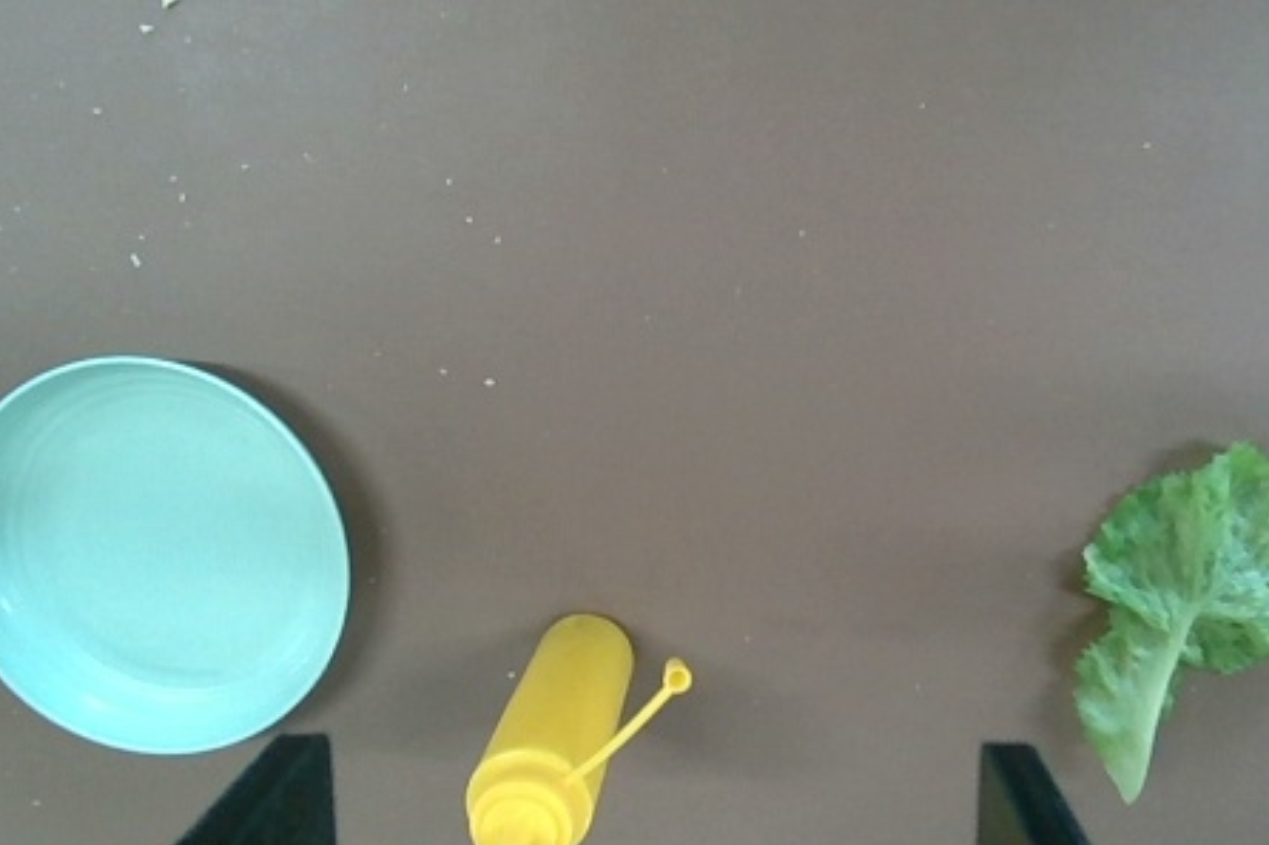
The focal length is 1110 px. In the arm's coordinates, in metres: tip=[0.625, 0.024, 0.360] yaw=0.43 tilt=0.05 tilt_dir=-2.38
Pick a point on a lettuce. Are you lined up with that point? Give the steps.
Lettuce: at (1216, 561)
Where the gripper would land: (746, 391)
Gap right in the image ≈ 0.217 m
Gap up in the image ≈ -0.080 m
Image right, in the arm's axes = (cos(yaw), sin(yaw)) = (cos(0.43), sin(0.43)) = (0.909, 0.417)
Image up, in the arm's axes = (-sin(yaw), cos(yaw)) = (-0.417, 0.909)
Move = gap right × image right + gap up × image up = 0.217 × (0.909, 0.417) + (-0.080) × (-0.417, 0.909) = (0.231, 0.018) m
New position = tip + move = (0.625, 0.024) + (0.231, 0.018) = (0.856, 0.042) m
Distance to move = √(0.231² + 0.018²) = 0.232 m
Lined up (within 0.02 m)? 0.232 ≥ 0.02, so no
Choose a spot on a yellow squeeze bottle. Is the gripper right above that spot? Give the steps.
Yellow squeeze bottle: at (533, 795)
Where the gripper would land: (746, 391)
Gap right in the image ≈ -0.074 m
Gap up in the image ≈ -0.126 m
Image right, in the arm's axes = (cos(yaw), sin(yaw)) = (cos(0.43), sin(0.43)) = (0.909, 0.417)
Image up, in the arm's axes = (-sin(yaw), cos(yaw)) = (-0.417, 0.909)
Move = gap right × image right + gap up × image up = -0.074 × (0.909, 0.417) + (-0.126) × (-0.417, 0.909) = (-0.015, -0.145) m
New position = tip + move = (0.625, 0.024) + (-0.015, -0.145) = (0.610, -0.121) m
Distance to move = √((-0.015)² + (-0.145)²) = 0.146 m
Lined up (within 0.02 m)? 0.146 ≥ 0.02, so no
